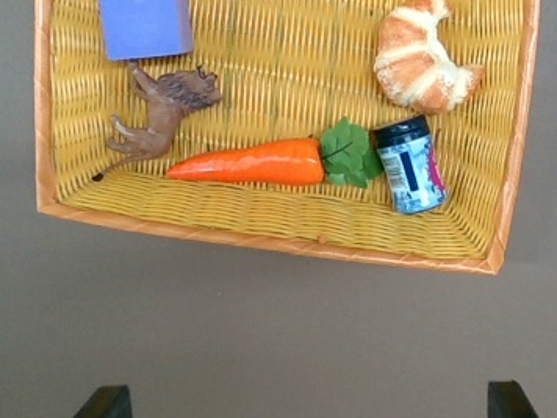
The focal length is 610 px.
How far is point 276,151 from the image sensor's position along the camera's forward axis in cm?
52.4

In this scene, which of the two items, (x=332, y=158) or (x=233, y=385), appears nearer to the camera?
(x=332, y=158)

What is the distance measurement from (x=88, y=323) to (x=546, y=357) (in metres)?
0.44

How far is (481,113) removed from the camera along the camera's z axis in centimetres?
50.6

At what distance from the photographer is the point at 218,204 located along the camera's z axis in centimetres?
54.1

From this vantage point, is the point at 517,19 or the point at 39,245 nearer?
the point at 517,19

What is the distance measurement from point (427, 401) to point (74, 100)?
1.395 feet

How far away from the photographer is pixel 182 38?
49.4 centimetres

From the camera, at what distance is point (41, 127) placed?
50.3 cm

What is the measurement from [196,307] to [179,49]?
0.802 ft

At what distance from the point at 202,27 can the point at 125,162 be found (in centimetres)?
13.8

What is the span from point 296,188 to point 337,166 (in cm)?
5.3

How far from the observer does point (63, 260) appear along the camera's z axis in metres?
0.60

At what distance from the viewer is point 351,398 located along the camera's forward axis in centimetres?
59.5

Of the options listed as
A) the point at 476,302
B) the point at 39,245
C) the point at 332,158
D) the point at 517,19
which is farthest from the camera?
the point at 39,245

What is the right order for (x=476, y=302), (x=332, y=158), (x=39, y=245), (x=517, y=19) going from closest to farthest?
(x=517, y=19)
(x=332, y=158)
(x=476, y=302)
(x=39, y=245)

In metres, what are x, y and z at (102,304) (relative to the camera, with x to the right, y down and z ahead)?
(-0.165, 0.090, 0.605)

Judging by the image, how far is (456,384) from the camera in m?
0.58

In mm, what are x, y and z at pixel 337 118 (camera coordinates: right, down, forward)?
(53, -81, 538)

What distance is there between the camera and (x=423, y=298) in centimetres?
56.6

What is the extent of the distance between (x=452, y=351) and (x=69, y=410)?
378mm

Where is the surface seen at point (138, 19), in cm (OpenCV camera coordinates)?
(-10.9, -14.9, 48.2)

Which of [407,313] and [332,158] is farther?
[407,313]
